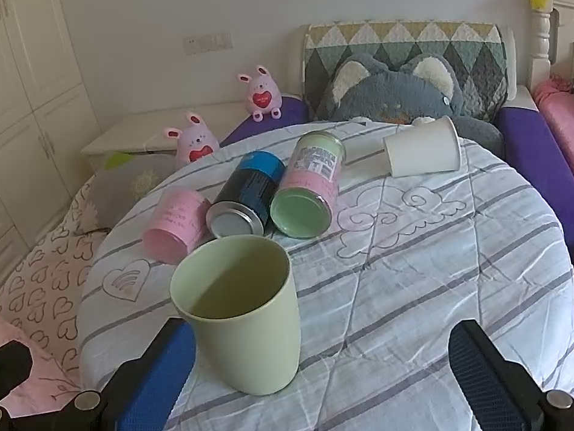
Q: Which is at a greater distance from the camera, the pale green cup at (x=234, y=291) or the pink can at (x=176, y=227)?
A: The pink can
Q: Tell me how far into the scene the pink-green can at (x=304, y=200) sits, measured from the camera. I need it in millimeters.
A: 374 millimeters
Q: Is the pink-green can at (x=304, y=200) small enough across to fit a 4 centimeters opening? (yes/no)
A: No
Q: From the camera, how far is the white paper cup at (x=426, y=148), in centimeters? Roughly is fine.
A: 43 centimeters
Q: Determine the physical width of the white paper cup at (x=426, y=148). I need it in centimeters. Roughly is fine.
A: 6 centimeters
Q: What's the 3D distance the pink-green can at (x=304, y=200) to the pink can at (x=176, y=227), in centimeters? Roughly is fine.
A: 14 centimeters
